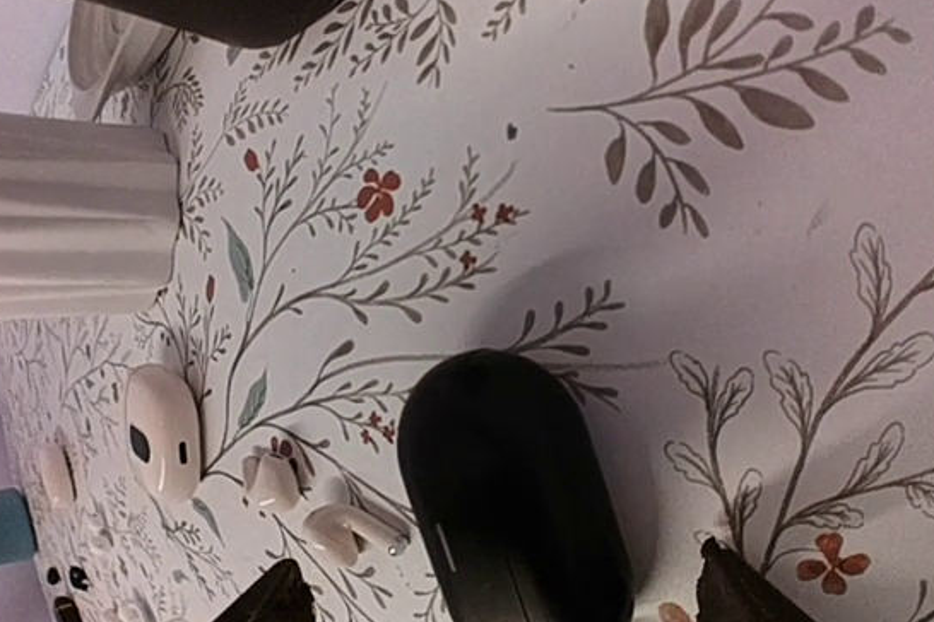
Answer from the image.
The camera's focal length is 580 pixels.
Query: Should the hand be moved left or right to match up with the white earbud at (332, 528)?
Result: Left.
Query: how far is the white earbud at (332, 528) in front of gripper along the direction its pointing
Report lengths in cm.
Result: Around 4.0cm.
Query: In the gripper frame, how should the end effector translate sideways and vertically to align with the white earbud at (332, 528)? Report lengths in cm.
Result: 4.5cm to the left; 3.0cm down.
